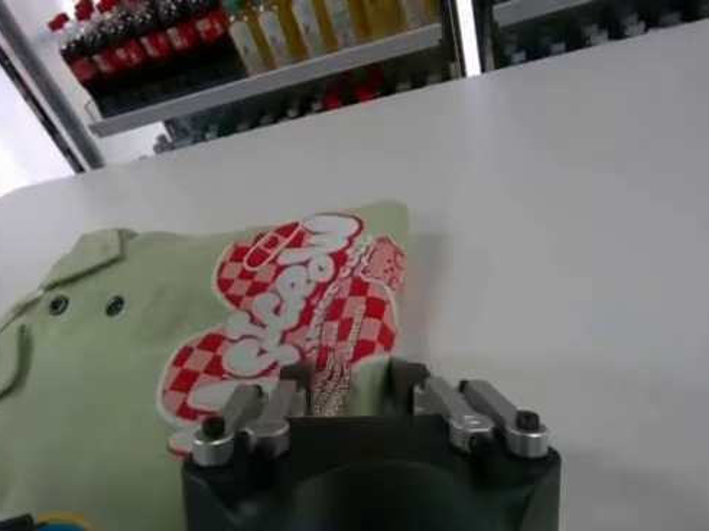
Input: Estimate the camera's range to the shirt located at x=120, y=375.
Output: 25.4cm
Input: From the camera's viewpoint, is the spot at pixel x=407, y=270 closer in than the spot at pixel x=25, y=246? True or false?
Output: true
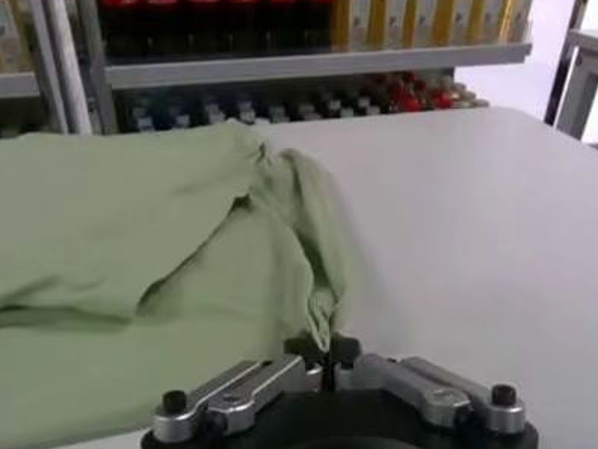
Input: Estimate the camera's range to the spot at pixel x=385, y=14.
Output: 95.6cm
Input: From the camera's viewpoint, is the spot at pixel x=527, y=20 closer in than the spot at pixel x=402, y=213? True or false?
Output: false
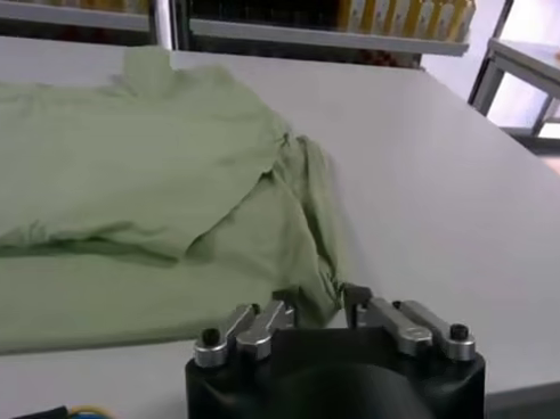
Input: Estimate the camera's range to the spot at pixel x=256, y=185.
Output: 32.6cm
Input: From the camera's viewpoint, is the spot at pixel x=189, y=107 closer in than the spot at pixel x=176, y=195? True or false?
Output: false
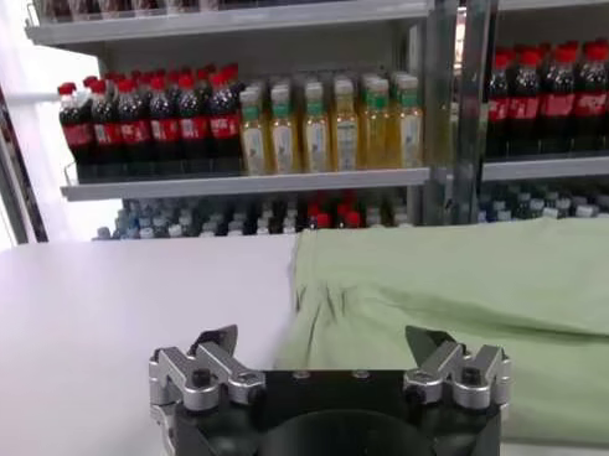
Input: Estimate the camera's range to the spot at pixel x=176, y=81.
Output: 95.9cm
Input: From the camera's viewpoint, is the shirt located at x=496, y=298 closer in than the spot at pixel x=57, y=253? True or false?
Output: true
